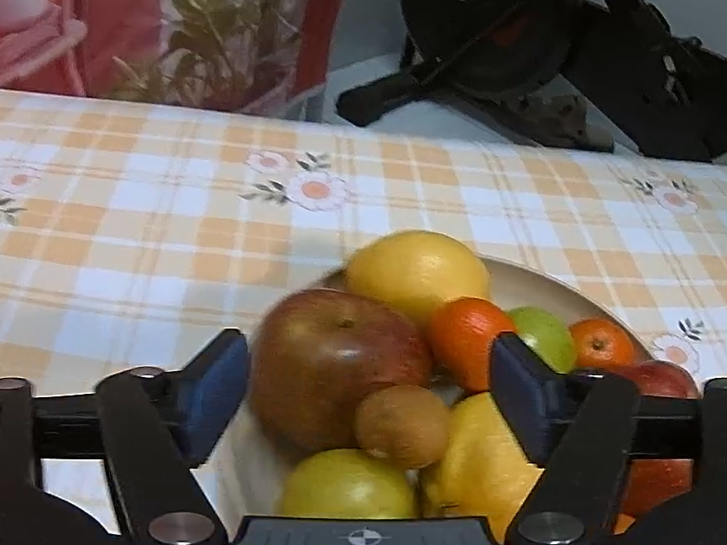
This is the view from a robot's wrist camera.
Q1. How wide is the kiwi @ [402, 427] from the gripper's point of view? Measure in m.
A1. 0.029 m

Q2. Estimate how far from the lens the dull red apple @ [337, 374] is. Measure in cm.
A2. 20.2 cm

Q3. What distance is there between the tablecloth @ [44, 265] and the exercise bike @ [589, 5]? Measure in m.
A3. 1.183 m

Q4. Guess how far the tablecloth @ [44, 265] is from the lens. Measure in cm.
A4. 29.0 cm

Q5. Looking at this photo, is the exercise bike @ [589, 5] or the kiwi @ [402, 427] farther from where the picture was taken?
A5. the exercise bike

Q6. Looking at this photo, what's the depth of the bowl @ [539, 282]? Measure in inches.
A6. 11.9 in

